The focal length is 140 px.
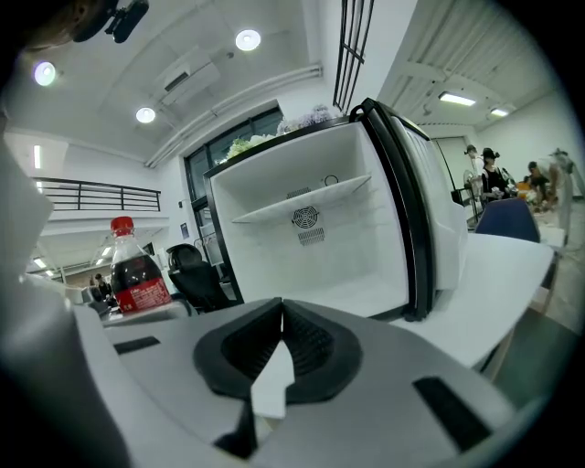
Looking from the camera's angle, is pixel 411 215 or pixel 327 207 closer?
pixel 411 215

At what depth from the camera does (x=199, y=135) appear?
3323 mm

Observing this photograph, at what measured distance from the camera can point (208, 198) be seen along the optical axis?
31.8cm

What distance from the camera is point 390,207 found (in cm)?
23.9

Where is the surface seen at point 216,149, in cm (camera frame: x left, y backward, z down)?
(230.9, -370.1, -265.7)

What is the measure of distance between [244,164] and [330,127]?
0.212 metres

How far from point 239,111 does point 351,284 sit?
15.711ft

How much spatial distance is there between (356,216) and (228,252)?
41.3 cm

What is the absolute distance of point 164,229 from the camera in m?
3.862

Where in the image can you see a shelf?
(301, 206)

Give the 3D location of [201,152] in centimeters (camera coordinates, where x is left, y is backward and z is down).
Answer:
(293.4, -379.9, -271.9)

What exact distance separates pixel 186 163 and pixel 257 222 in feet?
17.605

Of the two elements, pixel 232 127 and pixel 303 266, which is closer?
pixel 303 266

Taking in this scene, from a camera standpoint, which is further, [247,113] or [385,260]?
[247,113]

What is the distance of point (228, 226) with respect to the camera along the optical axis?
33.0cm

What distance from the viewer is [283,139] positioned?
0.893 feet

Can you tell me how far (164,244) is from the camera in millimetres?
3921

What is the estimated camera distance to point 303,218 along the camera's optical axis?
1.577 ft
